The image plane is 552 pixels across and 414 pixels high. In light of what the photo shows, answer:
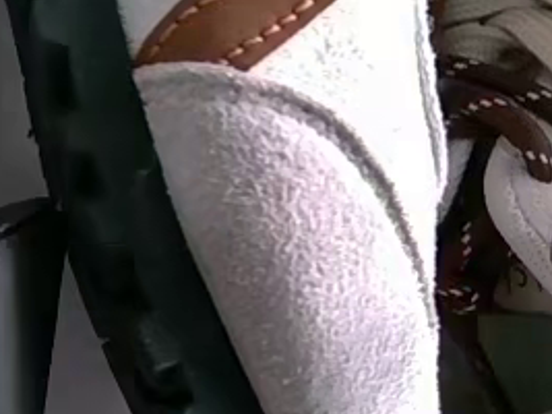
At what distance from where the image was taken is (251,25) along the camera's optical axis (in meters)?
0.081

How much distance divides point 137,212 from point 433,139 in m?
0.034

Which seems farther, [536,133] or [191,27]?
[536,133]

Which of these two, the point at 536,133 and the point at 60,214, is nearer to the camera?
the point at 60,214

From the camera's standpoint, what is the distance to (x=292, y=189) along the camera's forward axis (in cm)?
8.2

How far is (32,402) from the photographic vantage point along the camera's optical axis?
8.3cm

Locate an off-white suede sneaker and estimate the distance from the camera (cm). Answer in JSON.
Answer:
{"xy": [288, 129], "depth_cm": 8.2}

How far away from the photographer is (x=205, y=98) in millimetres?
81

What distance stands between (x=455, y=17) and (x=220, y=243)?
77 millimetres

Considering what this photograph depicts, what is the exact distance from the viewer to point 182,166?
0.083 meters

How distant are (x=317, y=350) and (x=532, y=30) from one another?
0.077 metres

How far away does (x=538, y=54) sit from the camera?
0.135 m

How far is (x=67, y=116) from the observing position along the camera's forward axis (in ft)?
0.295

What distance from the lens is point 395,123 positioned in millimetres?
87

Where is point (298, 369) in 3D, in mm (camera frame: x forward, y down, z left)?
(85, 17, -2)

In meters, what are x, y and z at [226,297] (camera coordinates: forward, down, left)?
(0.085, 0.009, 0.005)

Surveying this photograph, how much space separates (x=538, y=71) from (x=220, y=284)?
7.7 centimetres
